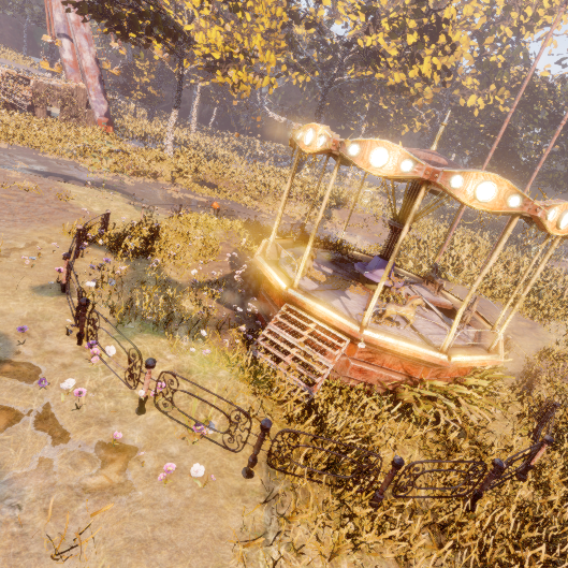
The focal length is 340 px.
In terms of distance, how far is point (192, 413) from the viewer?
18.1ft

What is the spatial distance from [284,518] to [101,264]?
743cm

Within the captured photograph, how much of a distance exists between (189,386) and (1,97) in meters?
32.9

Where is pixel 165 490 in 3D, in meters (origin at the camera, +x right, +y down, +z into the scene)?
(-1.58, 2.74, 4.67)

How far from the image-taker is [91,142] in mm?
27316

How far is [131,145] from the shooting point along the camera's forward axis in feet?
99.4

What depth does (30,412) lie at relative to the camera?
5047mm

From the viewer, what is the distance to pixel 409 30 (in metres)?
29.0

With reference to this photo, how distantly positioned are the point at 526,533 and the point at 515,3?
59897 millimetres

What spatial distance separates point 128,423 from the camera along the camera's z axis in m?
5.38

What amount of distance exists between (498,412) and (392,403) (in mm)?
3971

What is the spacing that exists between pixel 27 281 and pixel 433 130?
60833mm

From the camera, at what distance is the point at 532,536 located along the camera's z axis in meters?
5.66

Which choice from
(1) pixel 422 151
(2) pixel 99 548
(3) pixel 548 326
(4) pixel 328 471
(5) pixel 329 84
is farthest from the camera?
(5) pixel 329 84

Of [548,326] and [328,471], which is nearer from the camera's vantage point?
[328,471]

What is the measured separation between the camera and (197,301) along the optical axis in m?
9.84

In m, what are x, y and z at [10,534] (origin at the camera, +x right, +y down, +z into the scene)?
(-2.92, 2.66, 3.74)

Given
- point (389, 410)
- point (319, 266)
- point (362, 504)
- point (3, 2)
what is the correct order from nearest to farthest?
point (362, 504) < point (389, 410) < point (319, 266) < point (3, 2)

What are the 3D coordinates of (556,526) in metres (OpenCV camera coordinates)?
(4.78, 4.24, 6.16)

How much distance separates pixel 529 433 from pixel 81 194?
17536 millimetres

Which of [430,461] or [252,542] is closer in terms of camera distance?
[252,542]

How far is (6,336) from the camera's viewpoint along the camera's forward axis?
6.18 metres

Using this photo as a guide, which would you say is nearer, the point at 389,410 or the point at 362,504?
the point at 362,504
